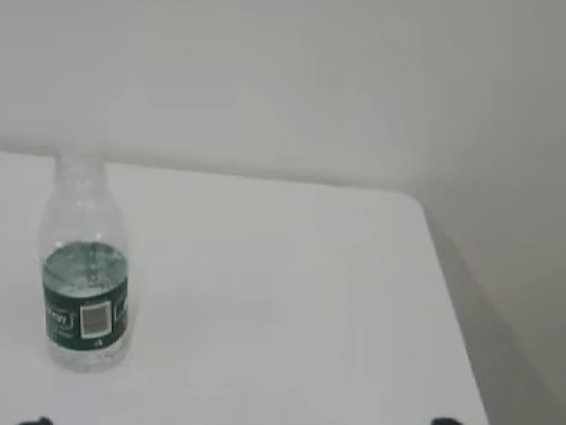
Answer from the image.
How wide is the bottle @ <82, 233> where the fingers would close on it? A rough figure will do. 6 centimeters
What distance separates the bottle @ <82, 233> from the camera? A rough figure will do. 44 centimeters
